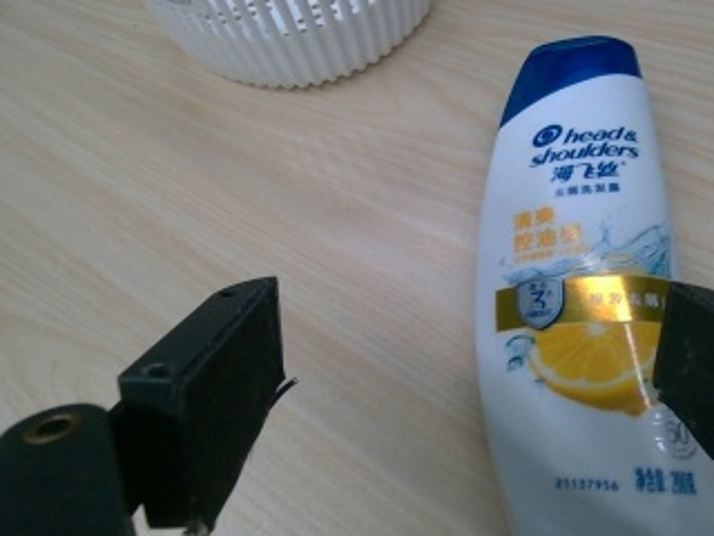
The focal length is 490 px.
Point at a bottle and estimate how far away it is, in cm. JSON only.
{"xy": [603, 465], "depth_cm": 11.2}
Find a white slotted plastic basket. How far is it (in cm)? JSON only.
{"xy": [277, 43], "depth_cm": 20.1}
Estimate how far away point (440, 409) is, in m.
0.157
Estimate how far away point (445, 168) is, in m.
0.199
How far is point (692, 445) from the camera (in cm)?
11.2
